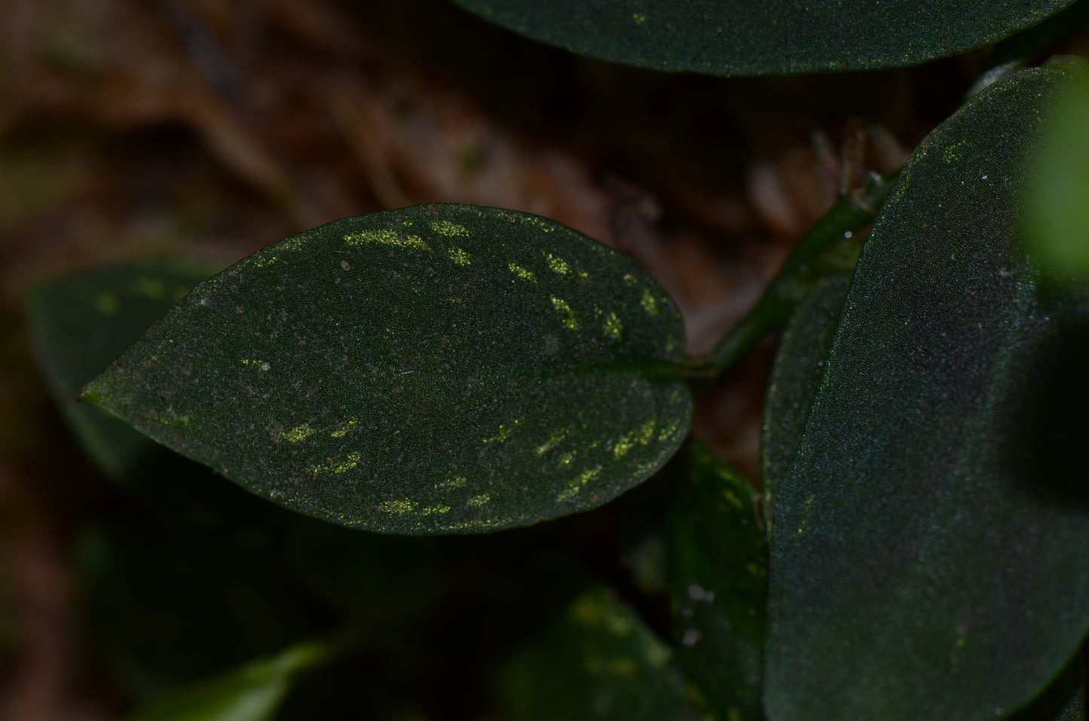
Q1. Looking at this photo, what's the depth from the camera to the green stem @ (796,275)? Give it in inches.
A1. 4 inches.

